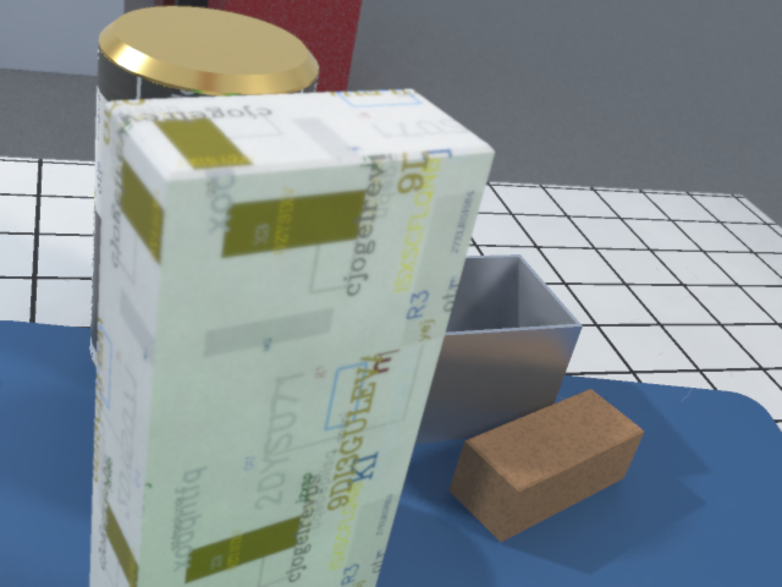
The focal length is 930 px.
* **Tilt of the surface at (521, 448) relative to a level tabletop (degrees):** 0°
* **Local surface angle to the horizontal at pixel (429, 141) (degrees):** 0°
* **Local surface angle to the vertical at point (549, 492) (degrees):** 0°
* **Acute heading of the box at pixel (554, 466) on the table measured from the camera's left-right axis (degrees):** 38°
